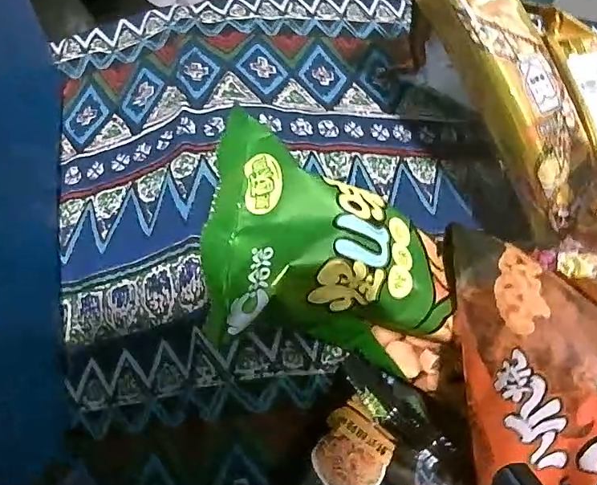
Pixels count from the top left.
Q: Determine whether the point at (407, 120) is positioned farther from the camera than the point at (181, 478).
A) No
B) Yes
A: B)
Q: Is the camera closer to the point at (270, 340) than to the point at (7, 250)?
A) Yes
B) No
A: B)
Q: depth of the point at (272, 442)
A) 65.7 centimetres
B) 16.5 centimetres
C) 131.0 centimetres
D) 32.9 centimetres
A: B)
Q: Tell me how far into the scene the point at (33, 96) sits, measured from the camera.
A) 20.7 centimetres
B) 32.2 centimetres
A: A)
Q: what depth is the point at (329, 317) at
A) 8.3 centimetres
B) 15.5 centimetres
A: B)
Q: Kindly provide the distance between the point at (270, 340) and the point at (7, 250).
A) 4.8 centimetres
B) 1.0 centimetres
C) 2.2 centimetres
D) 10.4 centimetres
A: D)
